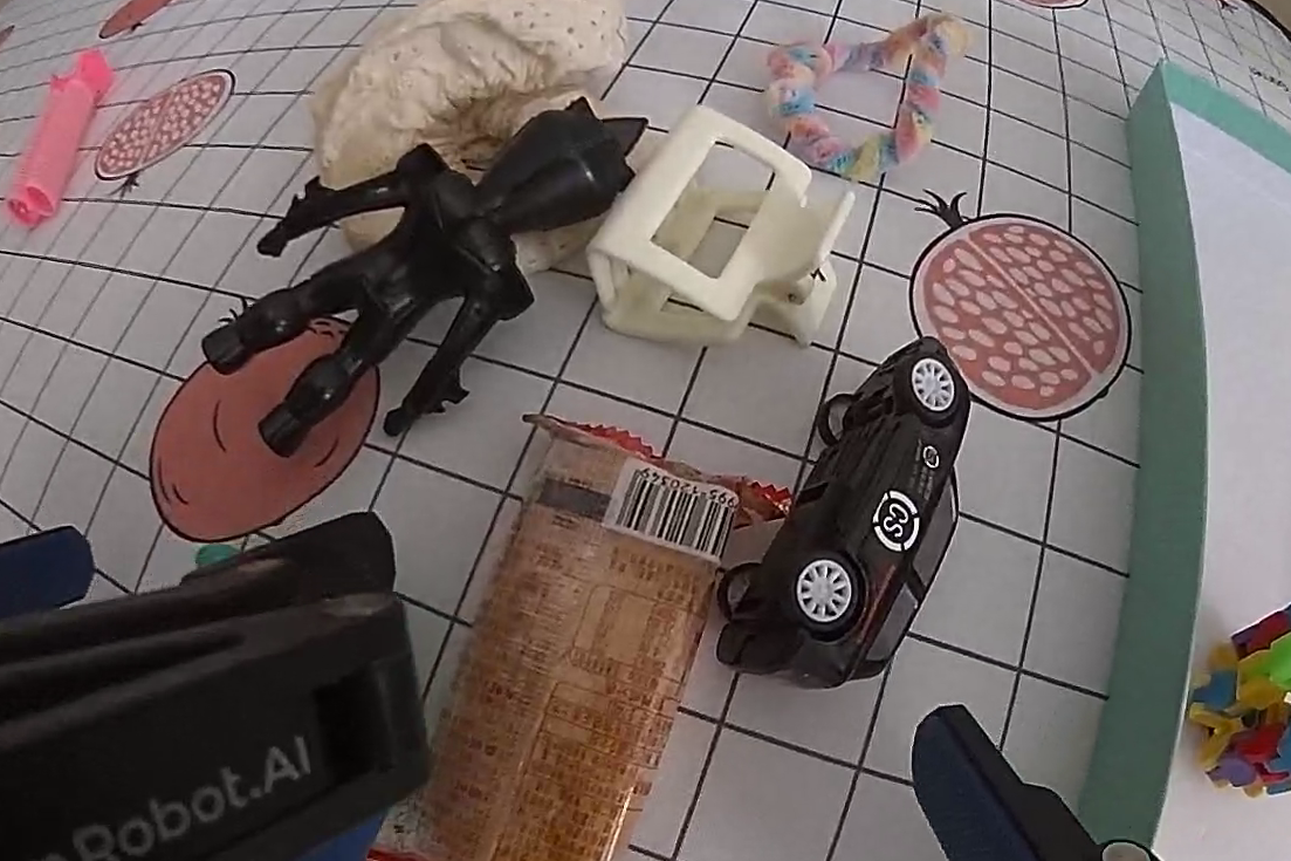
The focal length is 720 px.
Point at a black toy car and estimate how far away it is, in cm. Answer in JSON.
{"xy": [825, 610], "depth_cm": 11.0}
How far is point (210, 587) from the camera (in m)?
0.069
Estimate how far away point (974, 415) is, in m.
0.155
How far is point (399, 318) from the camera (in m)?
0.143
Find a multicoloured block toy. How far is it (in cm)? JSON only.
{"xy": [1248, 747], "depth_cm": 10.3}
